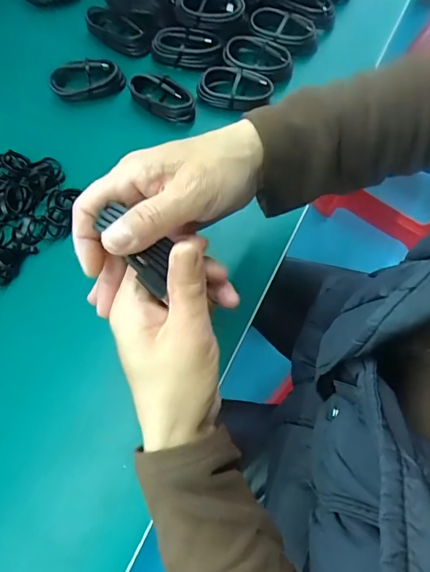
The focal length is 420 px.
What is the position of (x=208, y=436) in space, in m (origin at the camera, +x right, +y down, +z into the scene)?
(-0.004, 0.087, 0.244)

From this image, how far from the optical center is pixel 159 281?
24.9 centimetres

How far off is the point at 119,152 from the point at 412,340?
1.279ft

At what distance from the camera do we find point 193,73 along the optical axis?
1.482 ft

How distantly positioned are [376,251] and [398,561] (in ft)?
3.432

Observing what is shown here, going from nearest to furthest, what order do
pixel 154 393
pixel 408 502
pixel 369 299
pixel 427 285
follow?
1. pixel 408 502
2. pixel 427 285
3. pixel 154 393
4. pixel 369 299

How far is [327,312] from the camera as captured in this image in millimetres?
474

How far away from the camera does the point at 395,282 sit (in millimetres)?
241

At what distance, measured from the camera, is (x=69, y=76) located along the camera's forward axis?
0.440 meters

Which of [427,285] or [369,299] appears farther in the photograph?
[369,299]

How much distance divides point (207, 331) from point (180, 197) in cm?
7.6

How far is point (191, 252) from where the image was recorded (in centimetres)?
22.6

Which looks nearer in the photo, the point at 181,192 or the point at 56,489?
the point at 181,192

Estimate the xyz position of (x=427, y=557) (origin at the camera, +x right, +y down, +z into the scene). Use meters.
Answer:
(0.055, 0.070, 0.109)

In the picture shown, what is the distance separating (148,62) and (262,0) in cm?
13.9

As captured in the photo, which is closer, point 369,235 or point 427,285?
point 427,285

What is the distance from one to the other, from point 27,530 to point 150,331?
0.357 m

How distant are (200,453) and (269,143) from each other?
0.189 m

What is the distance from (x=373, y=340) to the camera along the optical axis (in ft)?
0.676

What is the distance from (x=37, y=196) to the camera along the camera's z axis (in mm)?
406

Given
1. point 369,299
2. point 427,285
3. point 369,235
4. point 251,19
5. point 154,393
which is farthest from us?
point 369,235

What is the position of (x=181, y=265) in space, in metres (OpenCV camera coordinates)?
(-0.018, -0.011, 0.227)

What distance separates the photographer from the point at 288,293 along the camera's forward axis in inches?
24.57
